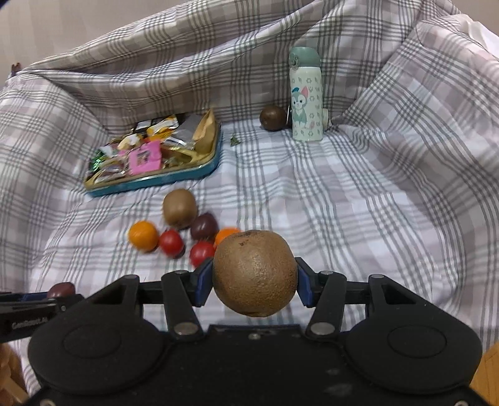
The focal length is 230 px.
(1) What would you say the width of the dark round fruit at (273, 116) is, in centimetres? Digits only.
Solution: 5.9
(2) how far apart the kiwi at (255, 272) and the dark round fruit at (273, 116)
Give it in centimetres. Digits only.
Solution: 44.0
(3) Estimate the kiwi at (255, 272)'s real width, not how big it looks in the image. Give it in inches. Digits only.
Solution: 1.7
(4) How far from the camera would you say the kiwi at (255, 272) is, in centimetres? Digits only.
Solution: 10.6
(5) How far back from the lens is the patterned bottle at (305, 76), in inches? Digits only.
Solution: 15.1
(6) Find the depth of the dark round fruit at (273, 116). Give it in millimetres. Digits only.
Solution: 481
